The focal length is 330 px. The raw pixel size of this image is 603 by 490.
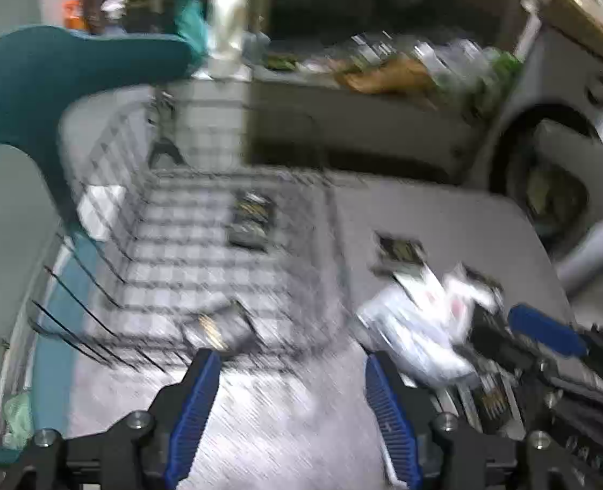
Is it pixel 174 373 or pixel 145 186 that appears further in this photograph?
pixel 145 186

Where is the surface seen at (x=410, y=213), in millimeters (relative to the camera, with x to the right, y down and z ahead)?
(150, -45, 438)

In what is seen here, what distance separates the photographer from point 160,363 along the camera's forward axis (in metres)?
0.258

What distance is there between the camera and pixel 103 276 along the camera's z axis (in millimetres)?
297

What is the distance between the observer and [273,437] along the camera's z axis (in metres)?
0.236

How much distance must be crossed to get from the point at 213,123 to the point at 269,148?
17.8cm

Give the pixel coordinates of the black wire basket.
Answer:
(207, 249)

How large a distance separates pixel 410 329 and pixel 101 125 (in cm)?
97.3

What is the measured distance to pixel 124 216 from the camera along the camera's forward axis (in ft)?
1.148

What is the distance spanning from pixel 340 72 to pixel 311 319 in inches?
31.97

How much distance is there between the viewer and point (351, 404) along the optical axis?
267mm

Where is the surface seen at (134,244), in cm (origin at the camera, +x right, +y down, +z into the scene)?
(-18.4, -0.3, 33.1)

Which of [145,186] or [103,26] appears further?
[103,26]

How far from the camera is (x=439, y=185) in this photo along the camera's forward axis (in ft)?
3.602

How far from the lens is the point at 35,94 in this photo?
0.231 metres

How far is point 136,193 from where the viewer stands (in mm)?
375

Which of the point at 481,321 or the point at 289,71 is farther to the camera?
the point at 289,71

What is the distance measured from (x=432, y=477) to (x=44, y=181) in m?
0.427
